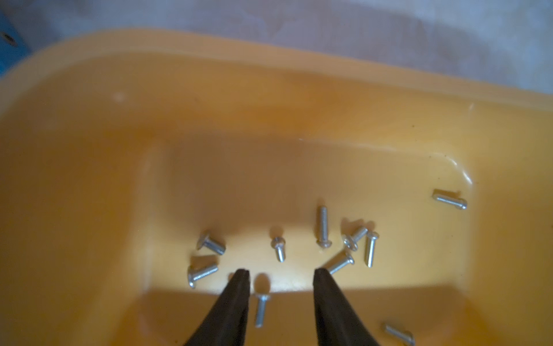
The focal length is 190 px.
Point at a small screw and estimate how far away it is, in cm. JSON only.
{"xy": [323, 242], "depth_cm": 12.4}
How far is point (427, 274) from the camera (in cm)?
14.0
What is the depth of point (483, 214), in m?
0.135
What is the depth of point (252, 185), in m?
0.116
